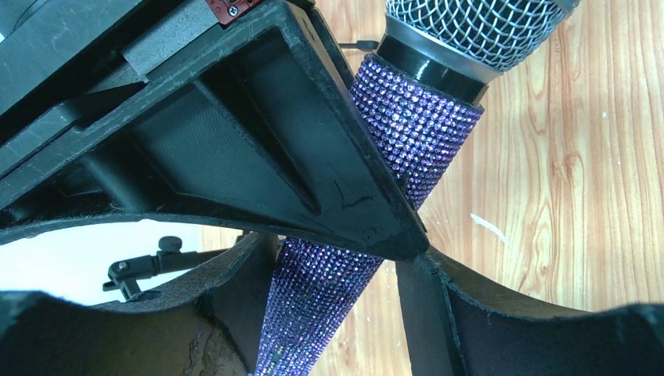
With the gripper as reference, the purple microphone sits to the right.
